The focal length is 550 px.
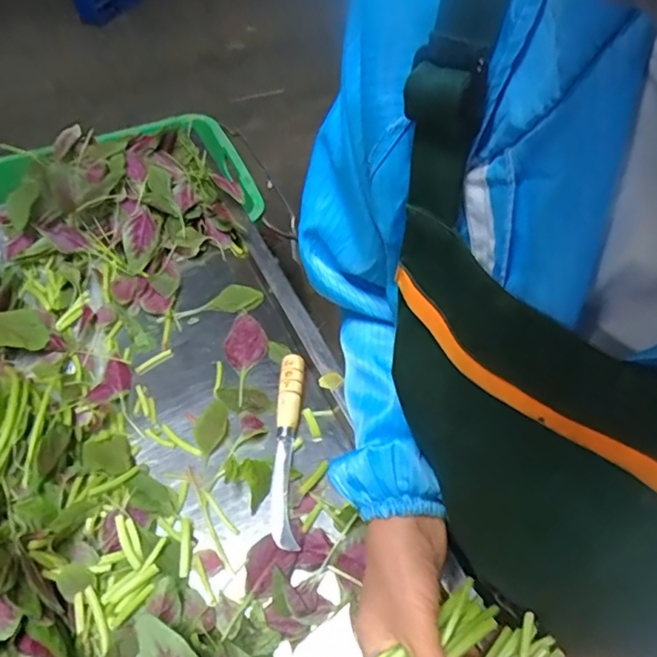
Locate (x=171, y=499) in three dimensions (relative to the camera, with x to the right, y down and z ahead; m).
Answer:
(-0.152, 0.165, 0.536)

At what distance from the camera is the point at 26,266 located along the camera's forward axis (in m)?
0.731

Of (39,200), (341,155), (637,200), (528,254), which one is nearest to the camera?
(637,200)

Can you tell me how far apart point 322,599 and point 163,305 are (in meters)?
0.394

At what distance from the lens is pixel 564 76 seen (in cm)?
19.7

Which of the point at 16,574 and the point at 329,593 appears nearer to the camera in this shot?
the point at 16,574

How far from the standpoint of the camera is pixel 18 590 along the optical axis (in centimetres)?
42.7

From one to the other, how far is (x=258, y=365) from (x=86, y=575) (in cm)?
26.4

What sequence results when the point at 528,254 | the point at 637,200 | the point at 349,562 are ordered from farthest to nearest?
the point at 349,562
the point at 528,254
the point at 637,200

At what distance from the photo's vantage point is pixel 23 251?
0.735m

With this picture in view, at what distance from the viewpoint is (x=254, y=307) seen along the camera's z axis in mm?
689

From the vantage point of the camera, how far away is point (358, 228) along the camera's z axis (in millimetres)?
367

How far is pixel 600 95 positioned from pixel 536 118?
1.04 inches

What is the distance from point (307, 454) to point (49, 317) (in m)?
0.371

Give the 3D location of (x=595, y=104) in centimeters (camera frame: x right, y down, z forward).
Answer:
(9.3, -7.8, 19.2)

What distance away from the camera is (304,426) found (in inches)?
22.90

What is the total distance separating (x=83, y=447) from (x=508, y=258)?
19.41 inches

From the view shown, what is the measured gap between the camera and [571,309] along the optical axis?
223 mm

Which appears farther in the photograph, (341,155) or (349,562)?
(349,562)

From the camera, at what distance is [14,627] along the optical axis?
1.320 feet

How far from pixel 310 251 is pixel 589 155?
8.63 inches

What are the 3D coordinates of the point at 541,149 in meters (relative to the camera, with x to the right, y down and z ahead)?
(0.083, -0.070, 0.215)

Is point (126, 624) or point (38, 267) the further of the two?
point (38, 267)
